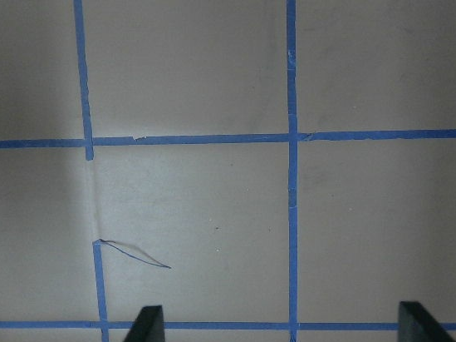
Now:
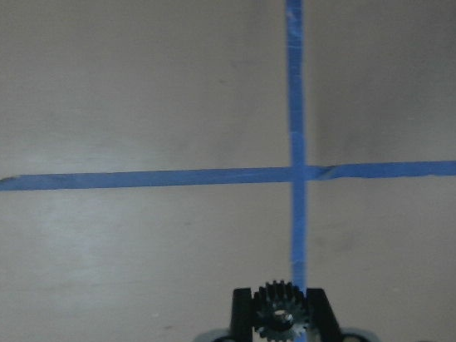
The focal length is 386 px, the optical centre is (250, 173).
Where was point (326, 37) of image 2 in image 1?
[307, 64]
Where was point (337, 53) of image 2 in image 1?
[313, 72]
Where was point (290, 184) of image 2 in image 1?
[288, 143]
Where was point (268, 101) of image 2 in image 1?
[276, 97]
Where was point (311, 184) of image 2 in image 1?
[299, 143]
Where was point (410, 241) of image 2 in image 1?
[359, 179]
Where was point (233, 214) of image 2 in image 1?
[257, 159]
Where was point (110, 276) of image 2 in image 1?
[188, 194]
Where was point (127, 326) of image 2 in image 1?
[195, 225]
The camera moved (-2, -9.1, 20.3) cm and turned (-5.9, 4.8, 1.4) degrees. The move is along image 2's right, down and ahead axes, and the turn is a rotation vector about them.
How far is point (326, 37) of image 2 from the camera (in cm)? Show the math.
Match in image 1: (307, 64)
Lens distortion: small
Corrected for the turn = (307, 64) rotated by (5.9, -4.8, -1.4) degrees = (272, 20)
Disparity in x = 272 - 326 = -54 px
Pixels from centre = 272 - 250 = 22 px
Depth = (focal length · move right - pixels from centre · move ahead) / disparity = (386 · (-2) - 22 · 20.3) / (-54) = (-772 - 446.6) / (-54) = -1218.6 / (-54) = 22.6 cm
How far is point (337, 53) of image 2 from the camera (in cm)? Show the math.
Match in image 1: (313, 72)
Lens distortion: small
Corrected for the turn = (313, 72) rotated by (5.9, -4.8, -1.4) degrees = (279, 28)
Disparity in x = 279 - 337 = -58 px
Pixels from centre = 279 - 250 = 29 px
Depth = (focal length · move right - pixels from centre · move ahead) / disparity = (386 · (-2) - 29 · 20.3) / (-58) = (-772 - 588.7) / (-58) = -1360.7 / (-58) = 23.5 cm
